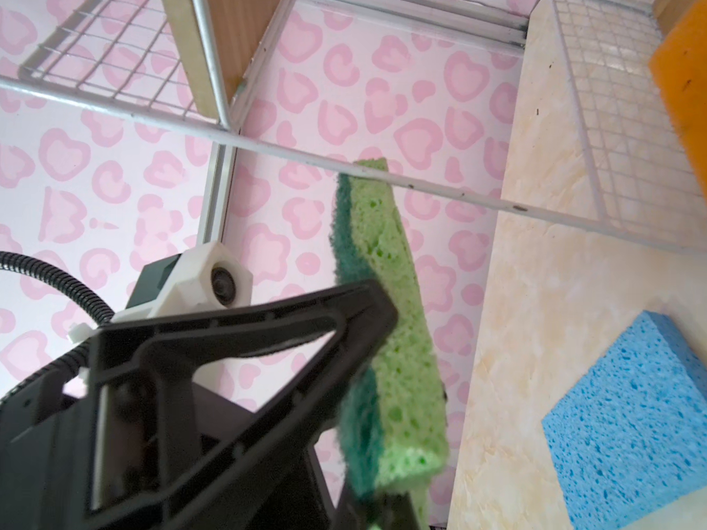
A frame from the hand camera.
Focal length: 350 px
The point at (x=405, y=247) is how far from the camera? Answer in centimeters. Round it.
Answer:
approx. 12 cm
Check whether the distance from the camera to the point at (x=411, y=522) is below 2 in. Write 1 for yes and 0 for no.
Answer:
0
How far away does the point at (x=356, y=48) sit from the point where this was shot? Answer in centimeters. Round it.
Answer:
approx. 56 cm
